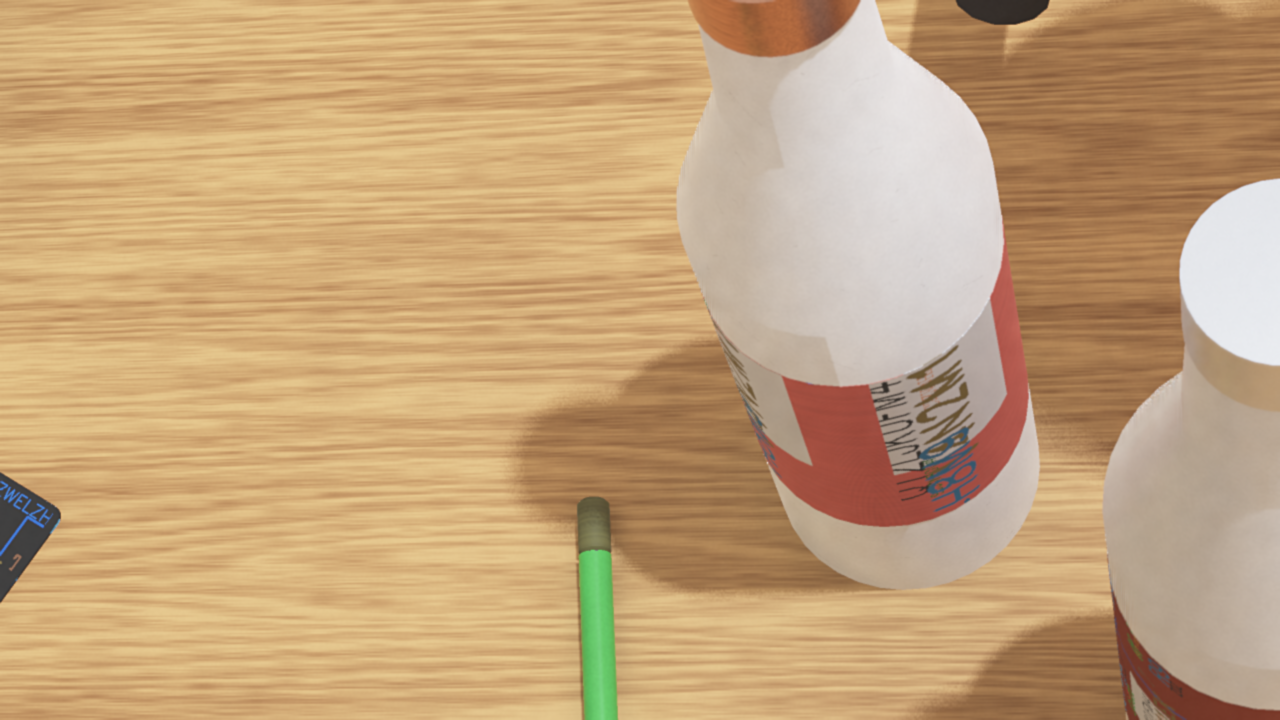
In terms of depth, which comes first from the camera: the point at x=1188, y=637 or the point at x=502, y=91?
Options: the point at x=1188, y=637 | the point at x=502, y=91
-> the point at x=1188, y=637
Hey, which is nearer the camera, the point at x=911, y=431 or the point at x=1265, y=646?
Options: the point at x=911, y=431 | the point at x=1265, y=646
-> the point at x=1265, y=646
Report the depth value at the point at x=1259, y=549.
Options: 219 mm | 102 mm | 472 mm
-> 472 mm
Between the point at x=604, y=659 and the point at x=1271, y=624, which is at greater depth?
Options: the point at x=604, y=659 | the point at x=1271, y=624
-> the point at x=604, y=659
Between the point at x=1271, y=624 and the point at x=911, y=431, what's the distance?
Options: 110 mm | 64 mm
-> 110 mm
